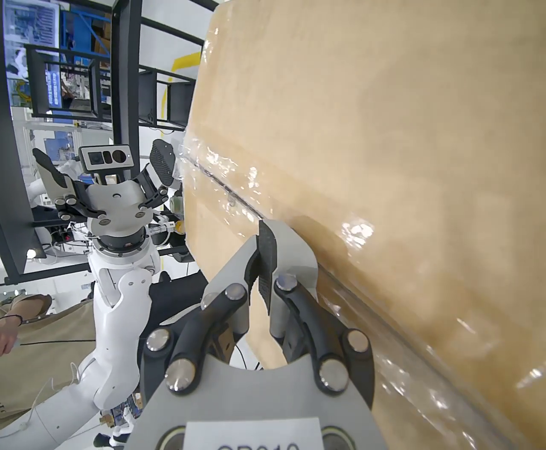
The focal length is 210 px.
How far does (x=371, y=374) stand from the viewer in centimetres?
6.4

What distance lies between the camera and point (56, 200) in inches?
7.47

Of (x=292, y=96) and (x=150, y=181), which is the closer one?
(x=292, y=96)

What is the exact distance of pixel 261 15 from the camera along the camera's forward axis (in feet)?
0.432

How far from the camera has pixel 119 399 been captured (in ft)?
1.317

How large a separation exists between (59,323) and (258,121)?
2.811ft

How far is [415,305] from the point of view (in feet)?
0.318

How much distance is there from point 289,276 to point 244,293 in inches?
0.73

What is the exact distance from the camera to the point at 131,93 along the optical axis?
1.778ft

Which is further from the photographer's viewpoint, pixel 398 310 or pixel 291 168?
pixel 291 168

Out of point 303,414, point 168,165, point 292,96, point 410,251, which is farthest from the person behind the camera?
point 168,165

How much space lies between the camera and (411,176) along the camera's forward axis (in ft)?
0.299

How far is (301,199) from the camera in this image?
0.134 metres

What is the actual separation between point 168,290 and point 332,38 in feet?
3.061

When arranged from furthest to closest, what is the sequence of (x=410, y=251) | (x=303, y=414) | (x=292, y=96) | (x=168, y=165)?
(x=168, y=165) → (x=292, y=96) → (x=410, y=251) → (x=303, y=414)

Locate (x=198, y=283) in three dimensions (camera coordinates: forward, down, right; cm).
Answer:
(93.2, 27.9, -30.5)

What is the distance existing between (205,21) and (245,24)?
1951 millimetres

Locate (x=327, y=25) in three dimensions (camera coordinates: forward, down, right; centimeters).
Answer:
(10.4, -10.6, 3.3)

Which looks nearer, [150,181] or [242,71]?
[242,71]

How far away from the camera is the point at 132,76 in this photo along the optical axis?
1.726 ft

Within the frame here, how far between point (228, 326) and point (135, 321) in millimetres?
384

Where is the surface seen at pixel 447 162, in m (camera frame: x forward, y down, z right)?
(0.081, -0.024, 0.075)

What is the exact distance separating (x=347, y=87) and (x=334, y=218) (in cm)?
7.0
